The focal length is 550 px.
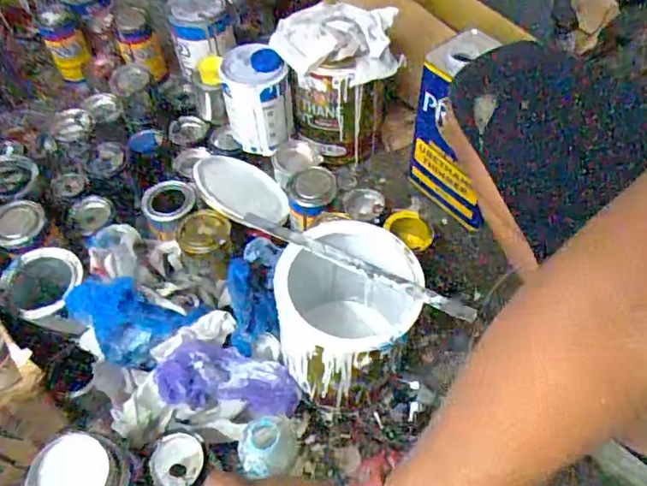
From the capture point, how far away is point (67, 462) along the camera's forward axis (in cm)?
55.4

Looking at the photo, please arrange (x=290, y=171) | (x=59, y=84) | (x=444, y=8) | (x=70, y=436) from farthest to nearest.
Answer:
(x=59, y=84) → (x=444, y=8) → (x=290, y=171) → (x=70, y=436)

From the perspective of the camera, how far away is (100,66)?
3.409 feet

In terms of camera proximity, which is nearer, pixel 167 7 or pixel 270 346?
pixel 270 346

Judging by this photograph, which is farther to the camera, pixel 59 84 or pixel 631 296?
pixel 59 84

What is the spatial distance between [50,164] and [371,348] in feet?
1.97

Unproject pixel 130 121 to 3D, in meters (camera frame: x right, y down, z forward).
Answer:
(-0.326, -0.204, 0.935)

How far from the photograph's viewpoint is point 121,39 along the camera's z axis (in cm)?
102.2

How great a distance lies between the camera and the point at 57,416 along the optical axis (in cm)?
66.8

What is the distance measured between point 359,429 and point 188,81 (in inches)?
26.51

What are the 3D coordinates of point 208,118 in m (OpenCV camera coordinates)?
(-0.196, -0.212, 0.941)

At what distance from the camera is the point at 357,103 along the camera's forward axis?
2.812 feet

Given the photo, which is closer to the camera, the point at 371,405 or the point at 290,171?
the point at 371,405

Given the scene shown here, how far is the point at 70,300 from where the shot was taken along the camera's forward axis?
0.67m

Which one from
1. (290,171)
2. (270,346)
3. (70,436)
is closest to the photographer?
(70,436)

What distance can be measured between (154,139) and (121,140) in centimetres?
5.1

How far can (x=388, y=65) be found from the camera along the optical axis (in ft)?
2.62

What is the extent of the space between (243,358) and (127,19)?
0.70 metres

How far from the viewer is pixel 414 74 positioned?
0.81 metres

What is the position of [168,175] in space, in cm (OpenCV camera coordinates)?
(-24.8, -10.7, 88.6)

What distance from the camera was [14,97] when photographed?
102.4 cm

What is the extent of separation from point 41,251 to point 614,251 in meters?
0.69

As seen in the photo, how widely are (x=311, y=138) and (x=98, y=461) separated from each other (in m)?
0.57
